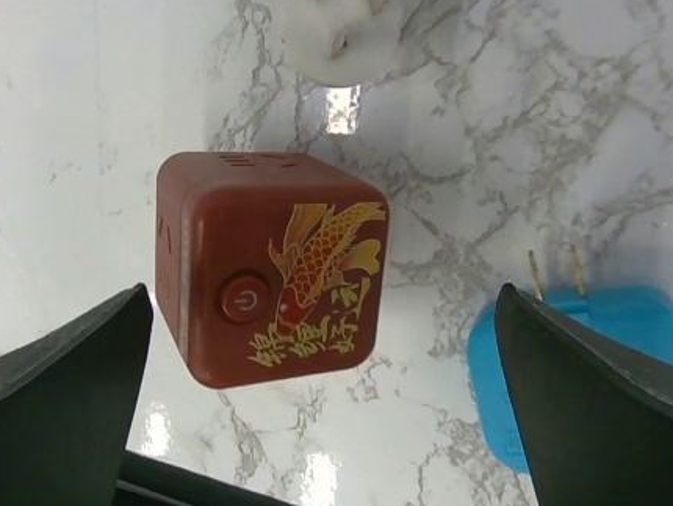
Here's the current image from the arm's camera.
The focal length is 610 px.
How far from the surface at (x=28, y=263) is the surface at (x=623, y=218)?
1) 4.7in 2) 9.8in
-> 2
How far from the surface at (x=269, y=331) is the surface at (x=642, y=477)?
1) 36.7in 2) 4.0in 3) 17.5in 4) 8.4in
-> 2
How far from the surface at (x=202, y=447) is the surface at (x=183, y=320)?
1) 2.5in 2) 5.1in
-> 2
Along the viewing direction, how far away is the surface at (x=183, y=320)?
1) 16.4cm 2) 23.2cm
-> 1
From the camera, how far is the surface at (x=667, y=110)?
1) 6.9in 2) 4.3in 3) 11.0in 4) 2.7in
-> 1
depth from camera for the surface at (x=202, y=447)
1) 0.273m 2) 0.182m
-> 1
